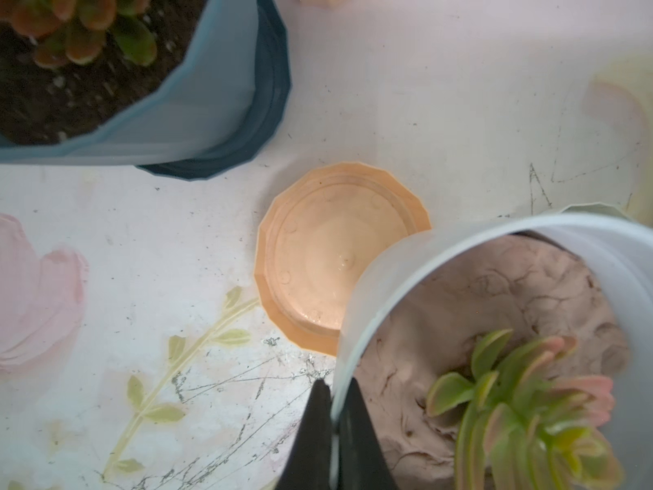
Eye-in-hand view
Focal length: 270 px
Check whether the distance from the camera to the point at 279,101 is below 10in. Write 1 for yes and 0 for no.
1
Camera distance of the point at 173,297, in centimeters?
roughly 21cm
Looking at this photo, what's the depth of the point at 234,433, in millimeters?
roughly 233mm
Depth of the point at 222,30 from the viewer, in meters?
roughly 0.08m
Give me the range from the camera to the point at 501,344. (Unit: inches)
roughly 4in
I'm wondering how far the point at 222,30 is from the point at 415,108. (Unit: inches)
roughly 7in
